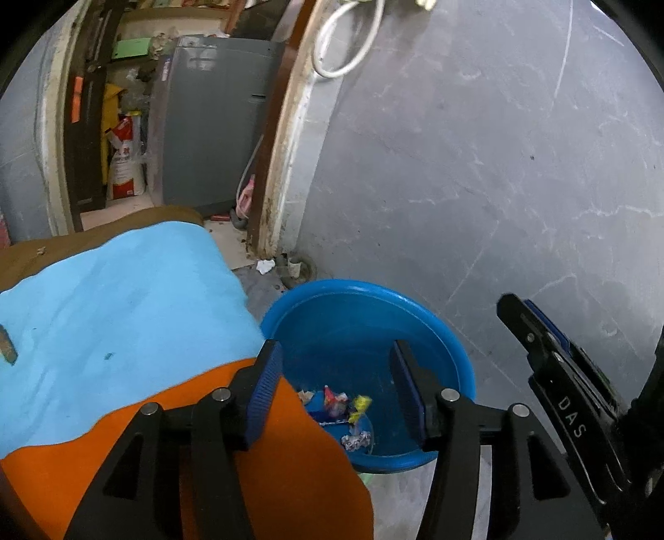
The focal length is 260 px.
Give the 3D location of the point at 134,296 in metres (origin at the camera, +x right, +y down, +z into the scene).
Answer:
(-0.113, 0.009, 0.112)

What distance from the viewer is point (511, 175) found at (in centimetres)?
38.7

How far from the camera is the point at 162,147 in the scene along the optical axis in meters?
0.702

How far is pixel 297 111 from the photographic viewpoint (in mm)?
636

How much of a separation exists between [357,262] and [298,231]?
31.1 centimetres

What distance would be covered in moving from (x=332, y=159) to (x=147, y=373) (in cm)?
78.6

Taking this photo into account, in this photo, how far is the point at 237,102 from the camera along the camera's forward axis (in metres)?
0.782

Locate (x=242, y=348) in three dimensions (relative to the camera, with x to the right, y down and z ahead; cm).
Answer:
(-4.3, 3.2, 11.2)

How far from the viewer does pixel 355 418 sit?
43.6 cm

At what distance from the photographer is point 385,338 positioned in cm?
39.8

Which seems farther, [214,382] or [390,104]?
[390,104]

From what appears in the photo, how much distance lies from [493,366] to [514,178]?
43.8 cm

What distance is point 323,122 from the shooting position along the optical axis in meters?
0.698

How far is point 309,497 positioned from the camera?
2.84 inches

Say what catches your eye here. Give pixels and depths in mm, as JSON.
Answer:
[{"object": "orange cloth", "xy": [270, 457], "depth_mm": 77}, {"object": "light-blue cloth", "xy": [116, 299], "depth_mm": 109}, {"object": "blue plastic tub", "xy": [436, 328], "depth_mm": 338}]

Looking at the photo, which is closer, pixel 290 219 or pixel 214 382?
pixel 214 382

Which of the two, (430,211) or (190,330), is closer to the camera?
(190,330)

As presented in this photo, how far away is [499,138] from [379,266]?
46.9 centimetres
